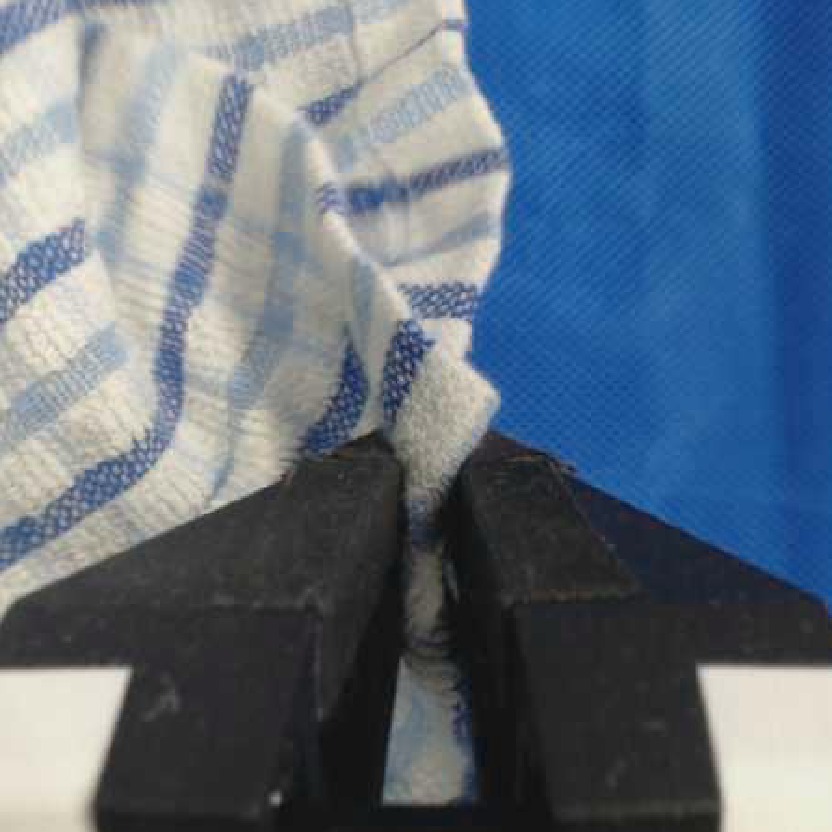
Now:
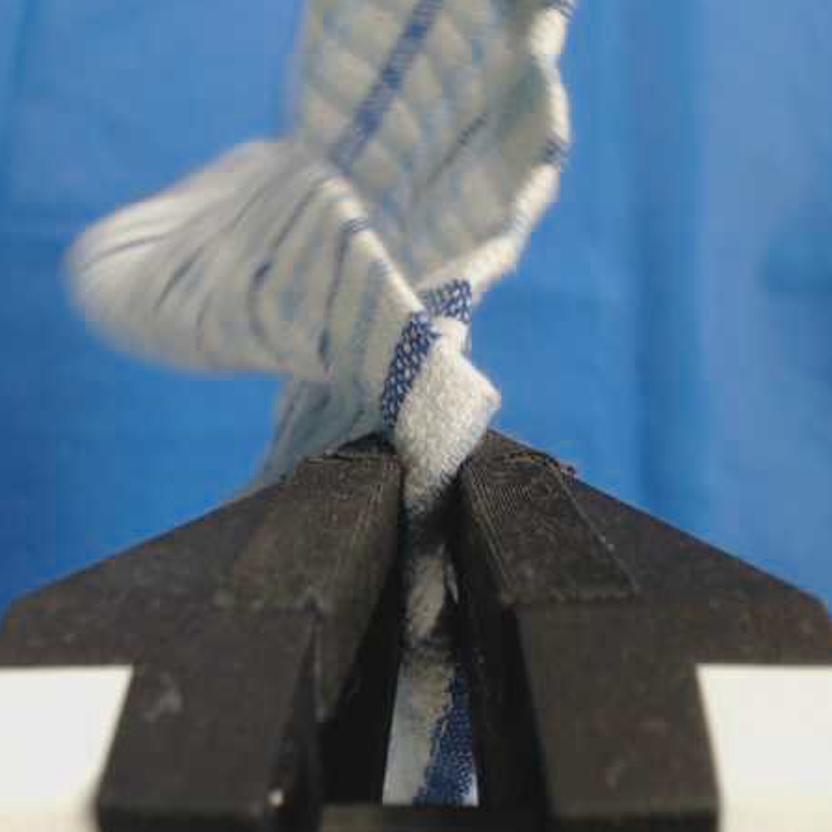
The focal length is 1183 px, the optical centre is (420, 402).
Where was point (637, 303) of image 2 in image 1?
out of view
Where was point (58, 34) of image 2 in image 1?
out of view
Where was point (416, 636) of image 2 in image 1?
moved
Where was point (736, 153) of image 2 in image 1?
out of view
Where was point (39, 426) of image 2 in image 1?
out of view
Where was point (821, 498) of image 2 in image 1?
out of view
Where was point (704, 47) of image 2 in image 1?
out of view
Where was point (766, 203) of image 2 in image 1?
out of view
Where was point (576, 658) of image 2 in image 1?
on the gripper
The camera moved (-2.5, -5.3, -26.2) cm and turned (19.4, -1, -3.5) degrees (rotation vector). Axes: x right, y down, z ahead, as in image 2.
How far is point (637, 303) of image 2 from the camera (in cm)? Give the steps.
In image 1: out of view, so can't triangulate
Estimated depth: about 50.0 cm
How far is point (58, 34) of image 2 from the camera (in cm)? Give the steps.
In image 1: out of view, so can't triangulate
Estimated depth: about 53.0 cm
